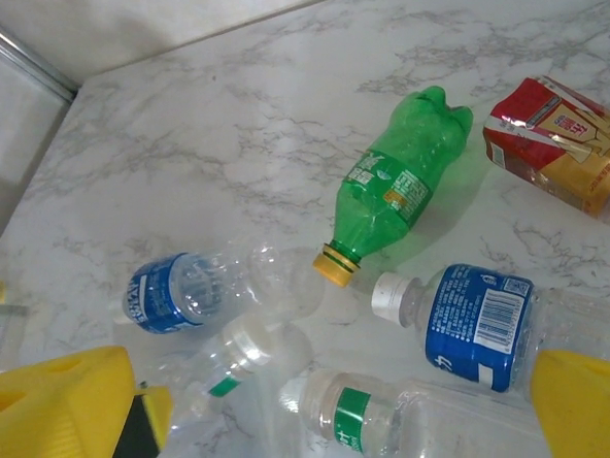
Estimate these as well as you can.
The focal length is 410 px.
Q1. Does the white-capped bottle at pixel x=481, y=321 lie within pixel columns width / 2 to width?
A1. yes

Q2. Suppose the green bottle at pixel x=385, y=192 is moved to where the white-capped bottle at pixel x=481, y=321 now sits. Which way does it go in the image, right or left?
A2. right

